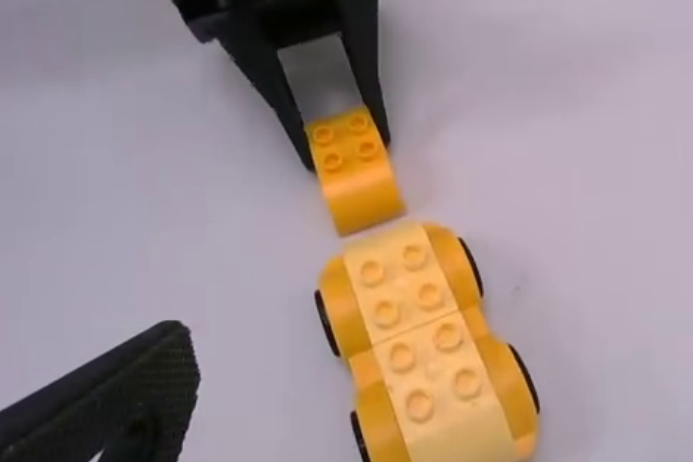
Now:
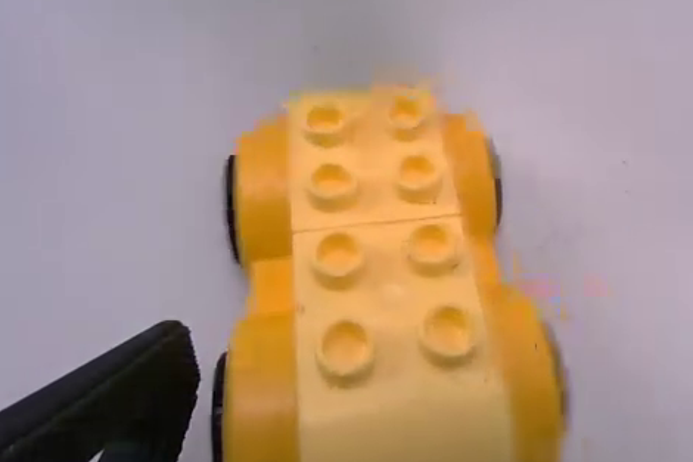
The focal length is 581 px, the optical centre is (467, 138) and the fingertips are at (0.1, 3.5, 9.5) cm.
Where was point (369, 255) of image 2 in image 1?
[416, 350]
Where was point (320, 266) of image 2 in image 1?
[393, 364]
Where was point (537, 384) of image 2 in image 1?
[516, 392]
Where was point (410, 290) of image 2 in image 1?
[442, 364]
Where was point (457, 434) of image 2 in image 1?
[481, 430]
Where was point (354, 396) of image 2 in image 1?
[428, 425]
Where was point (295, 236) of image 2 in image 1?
[374, 348]
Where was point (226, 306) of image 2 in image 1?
[339, 384]
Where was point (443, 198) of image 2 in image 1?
[446, 302]
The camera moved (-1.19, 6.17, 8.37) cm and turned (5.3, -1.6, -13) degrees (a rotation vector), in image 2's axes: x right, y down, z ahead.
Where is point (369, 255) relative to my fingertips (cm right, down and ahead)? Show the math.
Same point in image 1: (416, 350)
Lens distortion: small
With the camera's turn undone = (416, 350) rotated by (-5.3, 1.6, 13) degrees = (376, 396)
Parallax in y = 396 - 255 = 141 px
Pixels from centre = 396 - 138 = 258 px
Depth = (focal length · move down - pixels from centre · move ahead) / parallax = (581 · 6.17 - 258 · 8.37) / 141 = (3584.77 - 2159.46) / 141 = 1425.31 / 141 = 10.1 cm
Right of the camera = (x - centre x) · depth / focal length = (369 - 467) · 10.1 / 581 = -1.7 cm
Down from the camera = (y - centre y) · depth / focal length = (255 - 138) · 10.1 / 581 = 2.0 cm
From the fingertips = (right, down, depth) - fingertips = (-1.7, 2.0, 10.1) - (0.1, 3.5, 9.5) = (-1.8, -1.5, 0.6) cm
Between the fingers? maybe
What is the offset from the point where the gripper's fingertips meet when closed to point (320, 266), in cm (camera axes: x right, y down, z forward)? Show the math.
Same point in image 1: (393, 364)
Lens distortion: small
With the camera's turn undone = (393, 364) rotated by (-5.3, 1.6, 13) degrees = (350, 405)
Parallax in y = 405 - 266 = 139 px
Pixels from centre = 405 - 138 = 267 px
Depth = (focal length · move down - pixels from centre · move ahead) / parallax = (581 · 6.17 - 267 · 8.37) / 139 = (3584.77 - 2234.79) / 139 = 1349.98 / 139 = 9.7 cm
Right of the camera = (x - centre x) · depth / focal length = (320 - 467) · 9.7 / 581 = -2.5 cm
Down from the camera = (y - centre y) · depth / focal length = (266 - 138) · 9.7 / 581 = 2.1 cm
From the fingertips = (right, down, depth) - fingertips = (-2.5, 2.1, 9.7) - (0.1, 3.5, 9.5) = (-2.6, -1.4, 0.2) cm
Between the fingers? maybe
